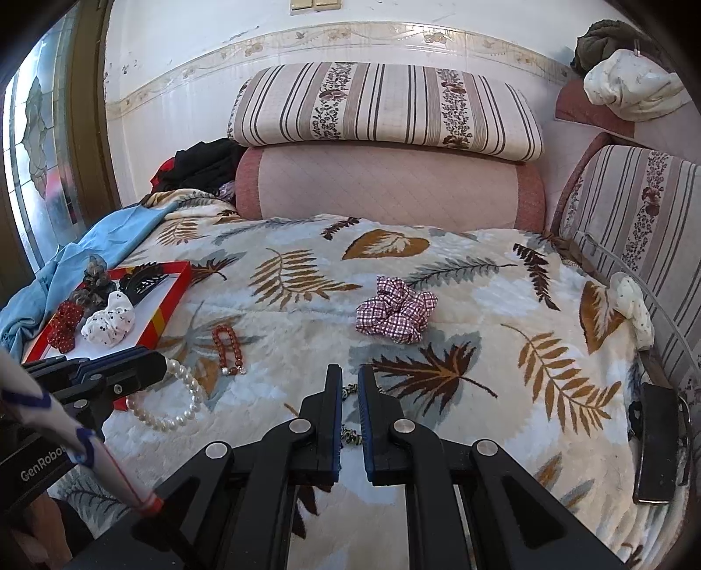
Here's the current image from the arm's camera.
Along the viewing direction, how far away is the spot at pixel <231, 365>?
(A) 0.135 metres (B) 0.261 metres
(B)
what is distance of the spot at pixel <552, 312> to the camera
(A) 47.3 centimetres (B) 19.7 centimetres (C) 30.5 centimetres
(C)
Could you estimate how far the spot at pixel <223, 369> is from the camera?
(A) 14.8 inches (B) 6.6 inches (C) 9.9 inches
(C)
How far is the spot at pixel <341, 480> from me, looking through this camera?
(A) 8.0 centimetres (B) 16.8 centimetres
(B)
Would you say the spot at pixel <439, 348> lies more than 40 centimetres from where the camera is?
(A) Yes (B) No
(B)
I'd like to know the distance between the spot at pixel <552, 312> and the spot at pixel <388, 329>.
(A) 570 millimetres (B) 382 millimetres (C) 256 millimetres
(C)
